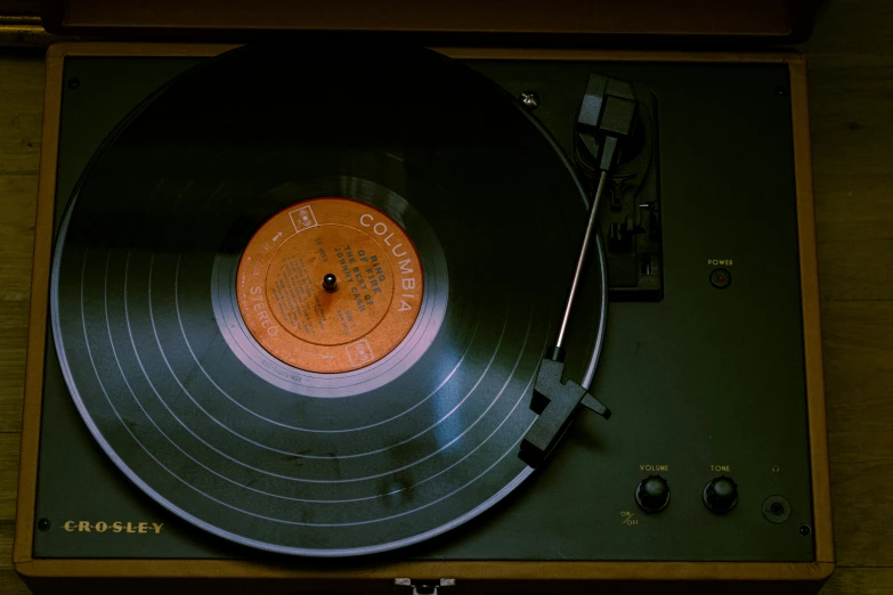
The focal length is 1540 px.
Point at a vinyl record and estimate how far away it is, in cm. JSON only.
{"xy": [293, 347], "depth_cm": 85.3}
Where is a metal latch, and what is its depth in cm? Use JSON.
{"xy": [423, 587], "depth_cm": 80.5}
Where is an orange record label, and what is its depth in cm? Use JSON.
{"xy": [335, 308], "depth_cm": 86.3}
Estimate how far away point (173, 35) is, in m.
0.910
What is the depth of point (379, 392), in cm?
82.5
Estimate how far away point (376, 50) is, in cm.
87.2
